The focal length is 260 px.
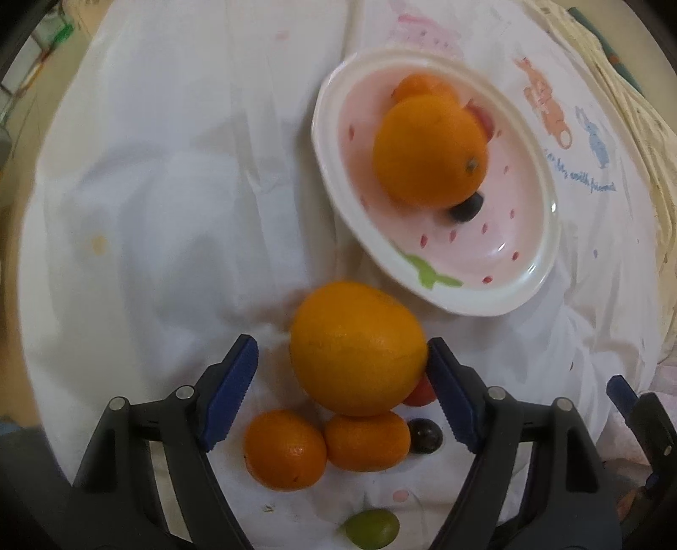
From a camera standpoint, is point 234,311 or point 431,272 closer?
point 234,311

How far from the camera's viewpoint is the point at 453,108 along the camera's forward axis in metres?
0.10

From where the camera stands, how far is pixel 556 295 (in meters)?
0.17

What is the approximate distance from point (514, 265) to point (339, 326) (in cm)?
13.9

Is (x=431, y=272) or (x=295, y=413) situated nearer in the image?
(x=295, y=413)

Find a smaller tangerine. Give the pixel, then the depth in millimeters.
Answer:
(417, 87), 130 millimeters

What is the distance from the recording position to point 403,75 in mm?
145

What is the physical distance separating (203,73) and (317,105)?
80mm

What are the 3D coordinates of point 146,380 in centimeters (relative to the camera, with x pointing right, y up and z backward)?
(-9.3, -5.2, -9.1)

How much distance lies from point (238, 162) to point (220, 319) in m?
0.08

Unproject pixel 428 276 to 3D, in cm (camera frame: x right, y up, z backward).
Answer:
(4.6, -0.3, -13.1)

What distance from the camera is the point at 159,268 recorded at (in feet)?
0.33

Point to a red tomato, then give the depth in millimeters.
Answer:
(421, 391), 121 millimeters

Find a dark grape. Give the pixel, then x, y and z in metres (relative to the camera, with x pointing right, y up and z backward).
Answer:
[424, 436], at (0.049, -0.096, -0.125)

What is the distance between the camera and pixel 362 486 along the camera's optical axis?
115 millimetres

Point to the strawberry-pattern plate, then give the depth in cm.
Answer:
[533, 271], 14.8 cm

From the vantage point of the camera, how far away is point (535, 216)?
163 millimetres

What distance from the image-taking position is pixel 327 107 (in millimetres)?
119

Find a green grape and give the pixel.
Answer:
[372,529]

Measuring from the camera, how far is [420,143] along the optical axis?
0.347 ft

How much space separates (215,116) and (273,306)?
10.6cm

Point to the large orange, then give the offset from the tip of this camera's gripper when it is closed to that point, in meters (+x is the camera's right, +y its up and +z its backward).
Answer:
(358, 347), offset (0.007, 0.007, 0.038)
